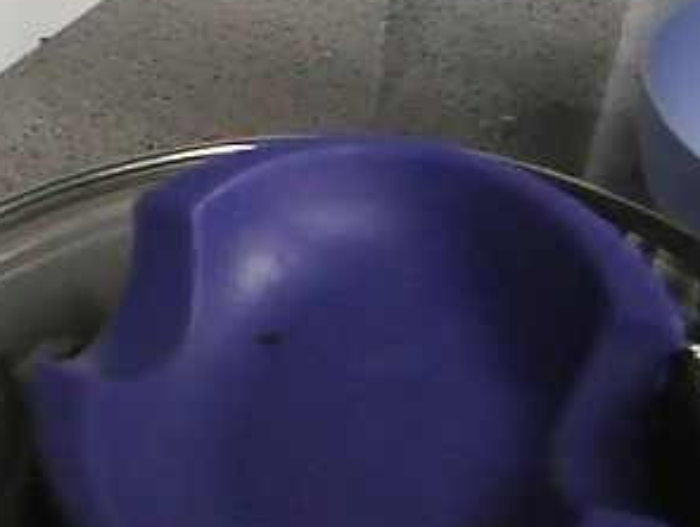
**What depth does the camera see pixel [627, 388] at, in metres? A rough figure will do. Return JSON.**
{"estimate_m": 0.11}

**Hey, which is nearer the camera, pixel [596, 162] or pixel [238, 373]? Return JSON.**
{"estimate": "pixel [238, 373]"}

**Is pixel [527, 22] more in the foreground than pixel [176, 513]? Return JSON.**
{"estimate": false}

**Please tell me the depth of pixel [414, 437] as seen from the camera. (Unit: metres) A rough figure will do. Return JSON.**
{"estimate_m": 0.11}

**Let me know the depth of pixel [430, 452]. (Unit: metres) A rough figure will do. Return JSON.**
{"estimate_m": 0.11}

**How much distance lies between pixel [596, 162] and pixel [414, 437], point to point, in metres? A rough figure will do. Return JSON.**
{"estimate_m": 0.35}

